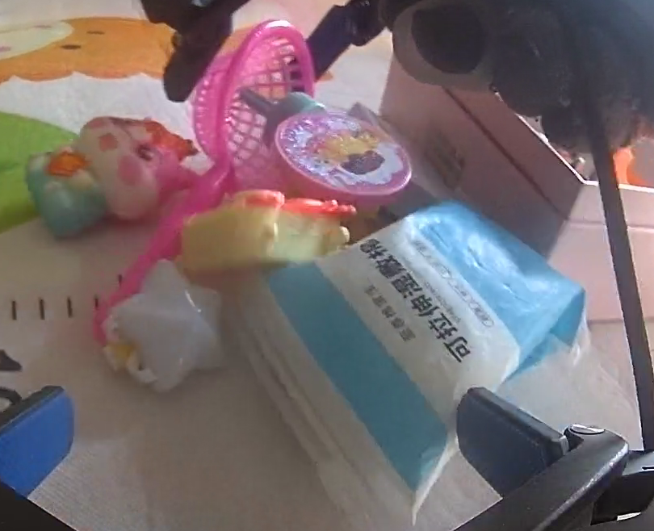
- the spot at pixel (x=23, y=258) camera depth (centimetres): 21.0
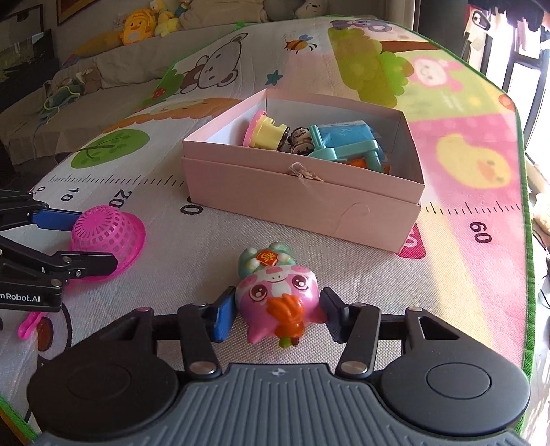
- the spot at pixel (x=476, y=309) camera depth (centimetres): 15.4
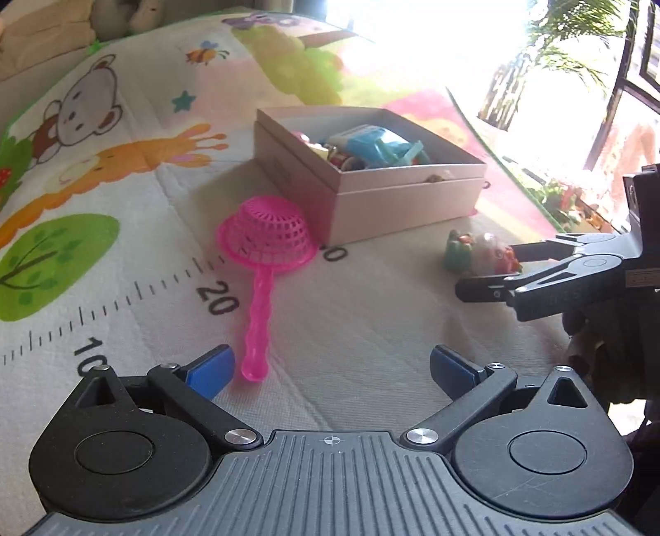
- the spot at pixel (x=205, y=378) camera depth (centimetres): 10.7
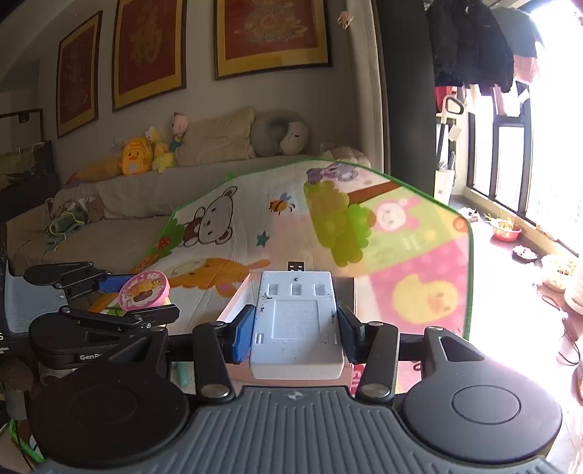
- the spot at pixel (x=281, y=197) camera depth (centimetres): 75.5
